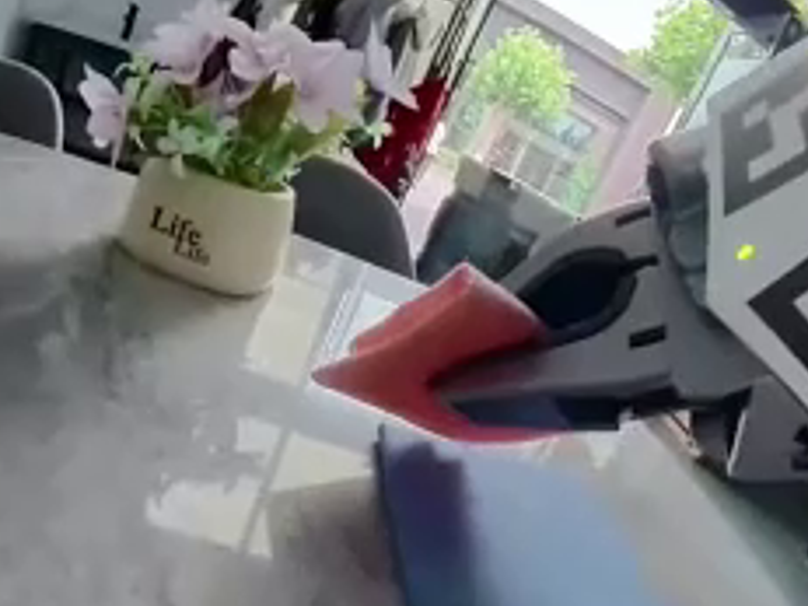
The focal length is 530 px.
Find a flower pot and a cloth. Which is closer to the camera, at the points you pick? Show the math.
Flower pot: at (208, 232), depth ≈ 34.3 cm
Cloth: at (463, 320), depth ≈ 19.3 cm
Depths: 19.3 < 34.3
Closer to the camera: cloth
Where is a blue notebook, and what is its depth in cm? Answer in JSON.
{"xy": [501, 544], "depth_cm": 24.7}
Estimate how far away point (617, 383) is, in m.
0.163
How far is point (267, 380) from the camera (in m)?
0.299
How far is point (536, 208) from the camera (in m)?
2.027
